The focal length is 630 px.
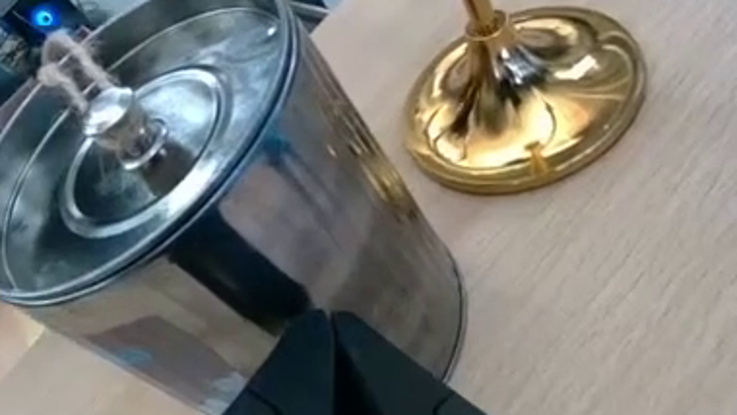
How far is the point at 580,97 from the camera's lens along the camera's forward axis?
6.81 inches

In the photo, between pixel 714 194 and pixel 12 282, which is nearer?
pixel 12 282

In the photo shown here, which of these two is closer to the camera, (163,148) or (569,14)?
(163,148)

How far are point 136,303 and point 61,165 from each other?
0.135ft

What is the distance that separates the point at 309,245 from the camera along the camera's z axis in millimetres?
110

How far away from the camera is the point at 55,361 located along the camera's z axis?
0.207 metres

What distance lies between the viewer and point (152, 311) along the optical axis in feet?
0.326

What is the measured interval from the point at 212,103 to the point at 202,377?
5.1 centimetres

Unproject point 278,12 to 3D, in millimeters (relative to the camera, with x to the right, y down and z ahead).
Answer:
(-16, -34, 111)

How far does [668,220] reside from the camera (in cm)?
15.1

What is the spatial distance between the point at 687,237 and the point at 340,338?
9.2cm

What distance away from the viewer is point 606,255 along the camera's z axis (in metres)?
0.152

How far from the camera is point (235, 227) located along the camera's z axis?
0.098m

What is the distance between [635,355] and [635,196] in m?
0.040

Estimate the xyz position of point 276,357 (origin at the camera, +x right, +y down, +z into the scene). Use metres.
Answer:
(-0.013, 0.020, 0.083)

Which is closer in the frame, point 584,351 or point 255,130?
point 255,130

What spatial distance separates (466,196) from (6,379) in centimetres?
17.6

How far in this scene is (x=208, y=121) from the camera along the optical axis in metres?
0.107

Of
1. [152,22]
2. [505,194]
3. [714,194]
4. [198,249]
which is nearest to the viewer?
[198,249]

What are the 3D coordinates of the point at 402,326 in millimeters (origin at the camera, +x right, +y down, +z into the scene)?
(7, 25, 135)

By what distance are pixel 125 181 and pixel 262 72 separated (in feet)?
0.103

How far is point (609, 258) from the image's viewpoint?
0.151 meters

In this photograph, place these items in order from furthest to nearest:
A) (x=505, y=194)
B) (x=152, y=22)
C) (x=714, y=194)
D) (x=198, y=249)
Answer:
(x=505, y=194) → (x=714, y=194) → (x=152, y=22) → (x=198, y=249)
